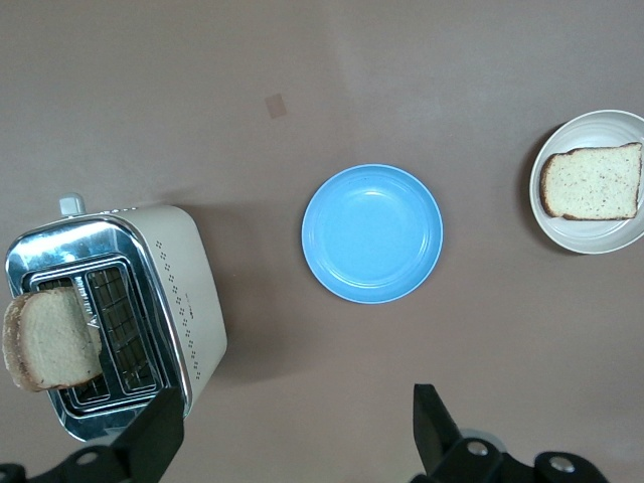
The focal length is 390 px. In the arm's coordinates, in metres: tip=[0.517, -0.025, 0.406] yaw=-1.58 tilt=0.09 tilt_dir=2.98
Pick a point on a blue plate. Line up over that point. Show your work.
Blue plate: at (372, 226)
Where the gripper would land: (321, 239)
Error right in the image ~ 0.074 m
Error up in the image ~ 0.016 m
Image right, in the arm's axes = (cos(yaw), sin(yaw)) = (cos(-1.58), sin(-1.58)) = (-0.009, -1.000)
Image up, in the arm's axes = (-sin(yaw), cos(yaw)) = (1.000, -0.009)
Move = error right * image right + error up * image up = 0.074 * (-0.009, -1.000) + 0.016 * (1.000, -0.009) = (0.015, -0.074) m
Goal = tip + move = (0.517, -0.025) + (0.015, -0.074) = (0.532, -0.099) m
Distance to move = sqrt(0.015**2 + (-0.074)**2) = 0.076 m
Already lined up (within 0.02 m)? 0.076 >= 0.02, so no
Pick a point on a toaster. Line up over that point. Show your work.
Toaster: at (135, 266)
Where the gripper would land: (321, 239)
Error right in the image ~ -0.187 m
Error up in the image ~ 0.003 m
Image right, in the arm's axes = (cos(yaw), sin(yaw)) = (cos(-1.58), sin(-1.58)) = (-0.009, -1.000)
Image up, in the arm's axes = (-sin(yaw), cos(yaw)) = (1.000, -0.009)
Move = error right * image right + error up * image up = -0.187 * (-0.009, -1.000) + 0.003 * (1.000, -0.009) = (0.005, 0.187) m
Goal = tip + move = (0.517, -0.025) + (0.005, 0.187) = (0.522, 0.162) m
Distance to move = sqrt(0.005**2 + 0.187**2) = 0.187 m
Already lined up (within 0.02 m)? 0.187 >= 0.02, so no
